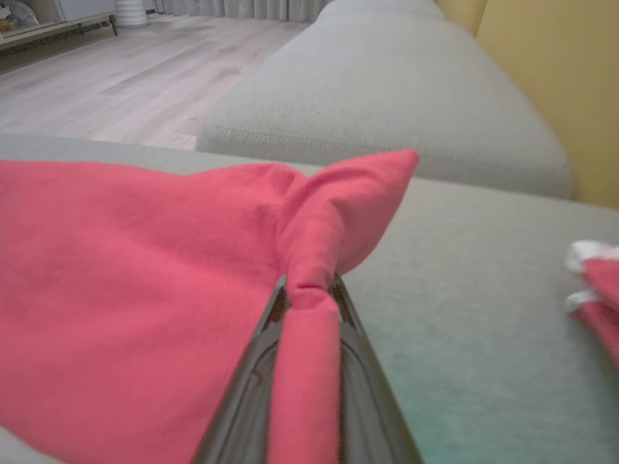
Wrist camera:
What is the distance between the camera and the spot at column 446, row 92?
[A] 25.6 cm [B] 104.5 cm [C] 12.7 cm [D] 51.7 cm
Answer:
[D]
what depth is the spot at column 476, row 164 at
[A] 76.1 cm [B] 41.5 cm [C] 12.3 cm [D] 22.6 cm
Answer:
[B]
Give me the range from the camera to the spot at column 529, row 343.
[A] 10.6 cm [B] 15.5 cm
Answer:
[B]
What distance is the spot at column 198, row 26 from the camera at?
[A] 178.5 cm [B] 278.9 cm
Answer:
[B]
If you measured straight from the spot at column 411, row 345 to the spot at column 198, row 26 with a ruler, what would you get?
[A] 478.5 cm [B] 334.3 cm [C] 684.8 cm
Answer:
[B]
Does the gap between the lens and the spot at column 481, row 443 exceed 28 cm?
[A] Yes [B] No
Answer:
[B]
